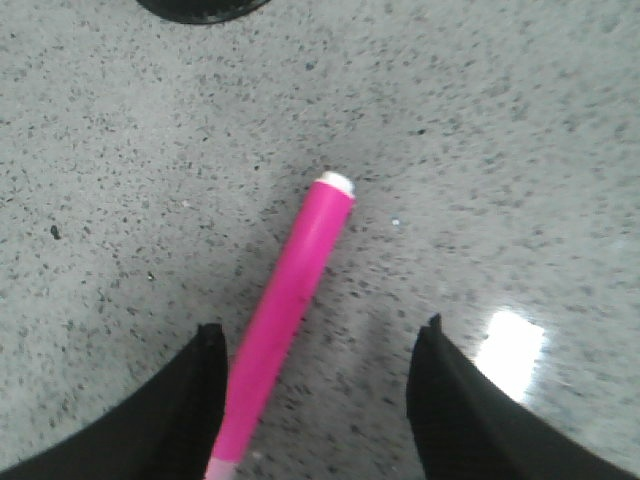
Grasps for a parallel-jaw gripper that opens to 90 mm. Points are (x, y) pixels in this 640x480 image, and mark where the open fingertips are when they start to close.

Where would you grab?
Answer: [[237, 287], [335, 330]]

